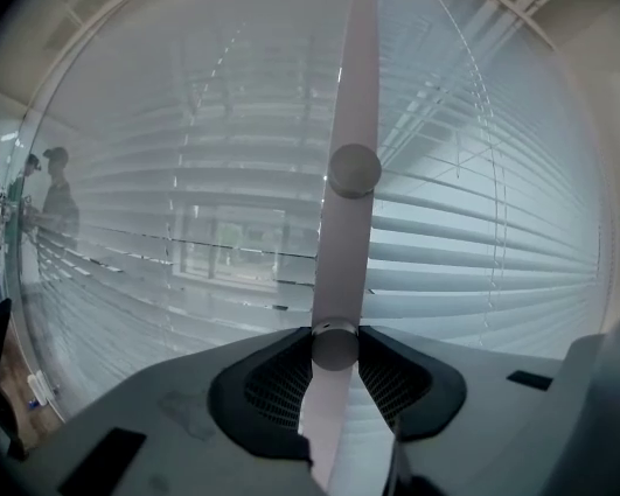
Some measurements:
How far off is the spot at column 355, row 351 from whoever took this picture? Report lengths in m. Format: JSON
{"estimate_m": 0.095}
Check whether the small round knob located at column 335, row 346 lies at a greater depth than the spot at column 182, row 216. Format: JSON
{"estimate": false}
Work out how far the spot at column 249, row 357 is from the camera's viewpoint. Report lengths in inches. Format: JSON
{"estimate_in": 2.9}
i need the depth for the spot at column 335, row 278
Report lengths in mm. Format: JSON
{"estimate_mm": 106}
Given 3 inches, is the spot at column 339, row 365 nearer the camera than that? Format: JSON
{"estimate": false}
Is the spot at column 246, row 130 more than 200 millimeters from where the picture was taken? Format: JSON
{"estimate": false}
